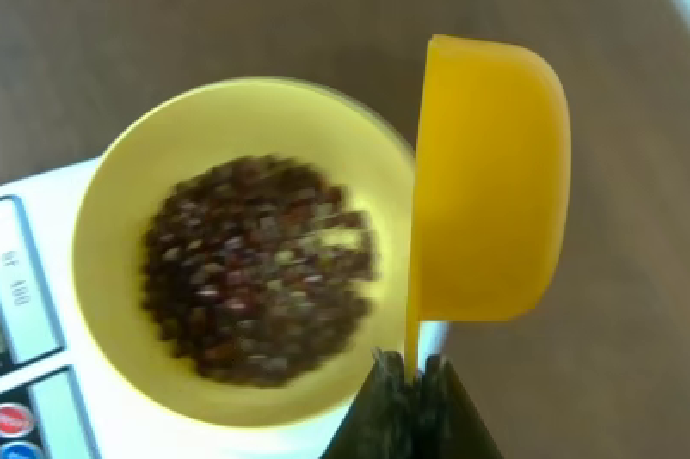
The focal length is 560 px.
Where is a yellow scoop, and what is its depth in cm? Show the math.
Location: (491, 184)
Endpoints: (482, 320), (501, 44)
Size in pixels = √((501 - 482)² + (320 - 44)²) = 277 px
True size ≈ 5.7 cm
Distance from the camera = focal length × true size / size in pixels = 560 × 5.7 / 277 = 11.5 cm
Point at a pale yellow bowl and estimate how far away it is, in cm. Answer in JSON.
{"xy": [231, 119], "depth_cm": 21.5}
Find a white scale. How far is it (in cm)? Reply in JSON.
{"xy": [9, 411], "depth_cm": 20.5}
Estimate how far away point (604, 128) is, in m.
0.352
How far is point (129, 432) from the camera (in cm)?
21.0
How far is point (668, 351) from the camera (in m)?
0.311
